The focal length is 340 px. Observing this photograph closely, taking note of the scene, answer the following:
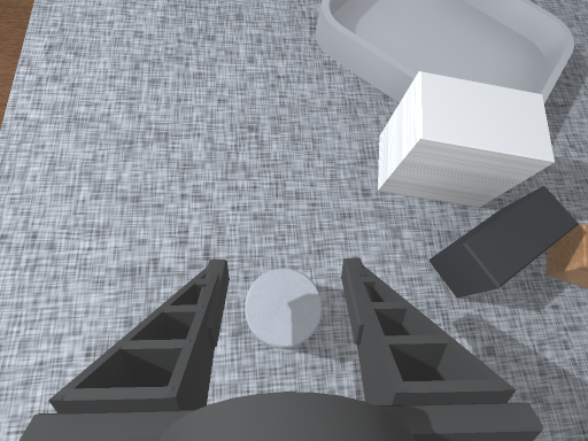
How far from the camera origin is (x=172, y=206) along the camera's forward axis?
195 mm

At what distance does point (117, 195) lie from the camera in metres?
0.194

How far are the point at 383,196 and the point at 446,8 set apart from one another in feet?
0.613

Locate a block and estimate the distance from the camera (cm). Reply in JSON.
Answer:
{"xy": [462, 140], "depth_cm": 16.1}

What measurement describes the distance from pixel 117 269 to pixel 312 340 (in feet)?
0.364

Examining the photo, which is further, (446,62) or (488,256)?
(446,62)

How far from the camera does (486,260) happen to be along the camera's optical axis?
16.5cm

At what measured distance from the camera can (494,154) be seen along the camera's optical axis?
0.537 ft

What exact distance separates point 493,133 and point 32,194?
247 millimetres

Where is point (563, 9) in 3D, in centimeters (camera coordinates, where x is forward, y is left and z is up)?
(30.0, -24.1, 18.9)

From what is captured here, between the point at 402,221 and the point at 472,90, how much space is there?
8.0cm

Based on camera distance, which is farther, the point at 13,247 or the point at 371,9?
the point at 371,9

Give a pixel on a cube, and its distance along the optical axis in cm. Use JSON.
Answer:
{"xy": [570, 257], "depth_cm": 19.4}

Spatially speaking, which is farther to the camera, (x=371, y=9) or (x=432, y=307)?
(x=371, y=9)

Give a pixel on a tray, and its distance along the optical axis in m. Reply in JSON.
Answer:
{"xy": [446, 41], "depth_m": 0.264}

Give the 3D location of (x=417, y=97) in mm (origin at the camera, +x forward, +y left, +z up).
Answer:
(171, -63, 63)

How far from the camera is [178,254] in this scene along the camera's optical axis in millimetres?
186

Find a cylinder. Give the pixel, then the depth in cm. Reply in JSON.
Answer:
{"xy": [283, 308], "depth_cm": 15.4}

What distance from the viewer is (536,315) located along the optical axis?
19.8cm

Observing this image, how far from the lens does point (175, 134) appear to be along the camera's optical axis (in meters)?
0.212

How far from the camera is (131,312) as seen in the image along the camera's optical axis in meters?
0.173
